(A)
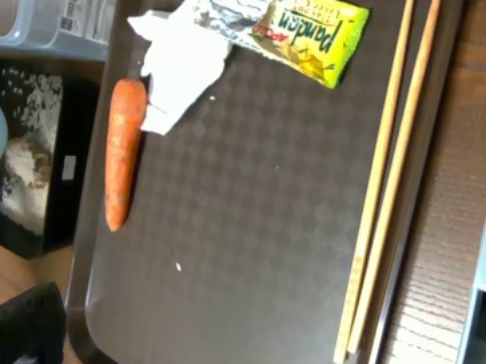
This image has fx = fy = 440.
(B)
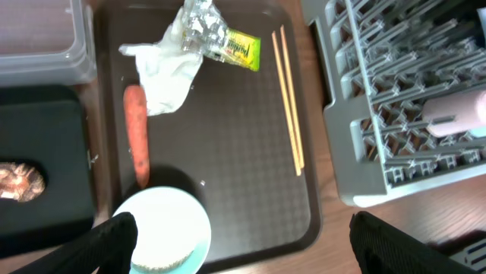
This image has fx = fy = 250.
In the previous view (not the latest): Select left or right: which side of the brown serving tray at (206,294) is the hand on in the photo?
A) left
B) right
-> B
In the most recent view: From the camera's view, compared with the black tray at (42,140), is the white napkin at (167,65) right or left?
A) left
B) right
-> B
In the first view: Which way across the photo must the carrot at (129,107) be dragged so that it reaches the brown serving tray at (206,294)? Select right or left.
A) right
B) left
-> A
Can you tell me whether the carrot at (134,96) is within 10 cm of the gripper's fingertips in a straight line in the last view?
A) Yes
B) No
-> B
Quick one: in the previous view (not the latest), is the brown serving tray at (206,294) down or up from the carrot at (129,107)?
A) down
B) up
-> A
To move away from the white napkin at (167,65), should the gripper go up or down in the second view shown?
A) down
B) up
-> A
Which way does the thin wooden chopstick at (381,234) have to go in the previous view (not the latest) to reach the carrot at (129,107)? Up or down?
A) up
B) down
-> A
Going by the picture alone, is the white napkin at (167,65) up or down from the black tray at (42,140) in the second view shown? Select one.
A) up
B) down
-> A
